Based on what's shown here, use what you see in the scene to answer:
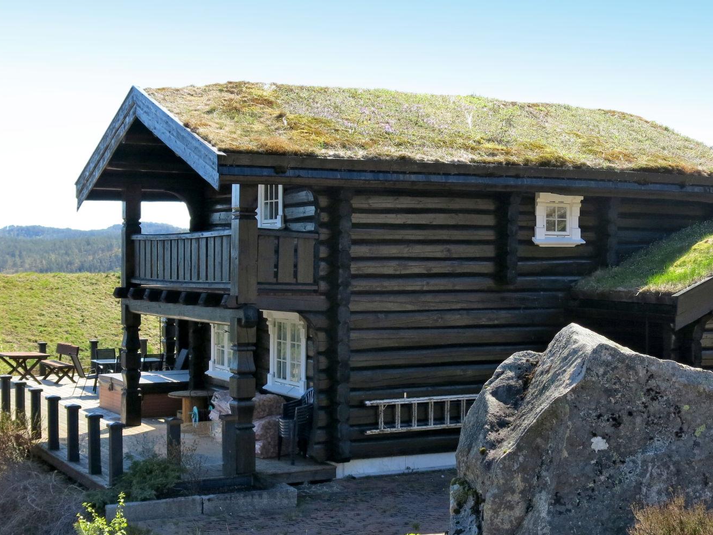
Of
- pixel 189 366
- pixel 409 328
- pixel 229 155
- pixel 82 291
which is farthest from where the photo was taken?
pixel 82 291

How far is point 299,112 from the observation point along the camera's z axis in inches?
632

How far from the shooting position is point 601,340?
25.9ft

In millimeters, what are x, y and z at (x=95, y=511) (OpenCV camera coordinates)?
(-3520, 3292, 12859)

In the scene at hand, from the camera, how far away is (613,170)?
53.1 feet

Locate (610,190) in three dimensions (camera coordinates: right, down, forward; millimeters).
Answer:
(4375, -1330, 16326)

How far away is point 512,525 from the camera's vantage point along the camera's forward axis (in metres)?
7.44

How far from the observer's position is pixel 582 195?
1652cm

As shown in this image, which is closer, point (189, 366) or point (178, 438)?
point (178, 438)

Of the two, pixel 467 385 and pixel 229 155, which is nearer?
pixel 229 155

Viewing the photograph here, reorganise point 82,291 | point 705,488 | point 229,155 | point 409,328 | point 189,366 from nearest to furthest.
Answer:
point 705,488 < point 229,155 < point 409,328 < point 189,366 < point 82,291

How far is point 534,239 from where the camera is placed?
646 inches

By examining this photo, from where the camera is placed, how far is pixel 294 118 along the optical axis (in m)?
15.4

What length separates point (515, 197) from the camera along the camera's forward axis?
52.1ft

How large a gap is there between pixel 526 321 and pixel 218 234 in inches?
223

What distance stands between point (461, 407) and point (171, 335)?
9.45 meters

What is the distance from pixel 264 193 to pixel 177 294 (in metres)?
2.36

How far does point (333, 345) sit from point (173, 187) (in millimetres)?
6034

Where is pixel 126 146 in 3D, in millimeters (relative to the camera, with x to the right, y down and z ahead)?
(-4248, -2228, 17747)

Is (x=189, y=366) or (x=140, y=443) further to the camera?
(x=189, y=366)

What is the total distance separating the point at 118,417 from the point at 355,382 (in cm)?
588

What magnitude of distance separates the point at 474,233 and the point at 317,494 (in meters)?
5.17

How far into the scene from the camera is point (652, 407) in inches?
303
